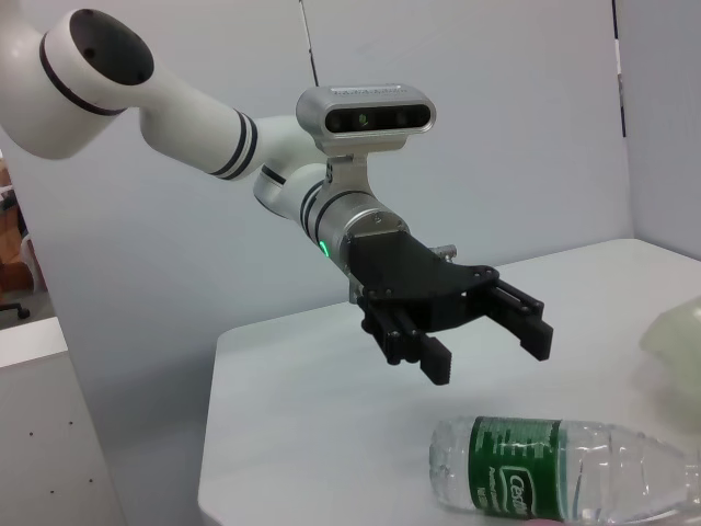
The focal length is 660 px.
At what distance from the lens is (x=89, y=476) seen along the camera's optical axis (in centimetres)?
155.6

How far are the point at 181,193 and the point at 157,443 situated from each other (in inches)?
14.03

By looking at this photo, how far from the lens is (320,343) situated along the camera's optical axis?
30.80 inches

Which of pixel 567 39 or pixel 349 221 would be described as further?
pixel 567 39

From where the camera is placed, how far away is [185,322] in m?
0.894

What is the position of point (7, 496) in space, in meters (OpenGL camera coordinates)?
(-0.808, -0.536, -1.540)

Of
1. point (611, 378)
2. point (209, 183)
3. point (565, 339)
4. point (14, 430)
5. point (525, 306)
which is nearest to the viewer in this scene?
point (525, 306)

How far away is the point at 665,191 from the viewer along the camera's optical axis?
33.49 inches

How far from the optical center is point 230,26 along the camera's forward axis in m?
0.810

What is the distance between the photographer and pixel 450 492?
456 mm

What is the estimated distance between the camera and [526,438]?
1.369 ft

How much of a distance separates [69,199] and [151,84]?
0.413 metres

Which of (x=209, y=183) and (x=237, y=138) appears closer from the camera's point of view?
(x=237, y=138)

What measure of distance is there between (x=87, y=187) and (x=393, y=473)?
0.552 meters

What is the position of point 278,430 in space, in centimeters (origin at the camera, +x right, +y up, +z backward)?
(-7.2, -15.0, -60.1)

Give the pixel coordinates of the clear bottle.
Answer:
(570, 464)

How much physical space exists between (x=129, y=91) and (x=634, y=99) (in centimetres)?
66.4

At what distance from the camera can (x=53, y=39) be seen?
44.3cm
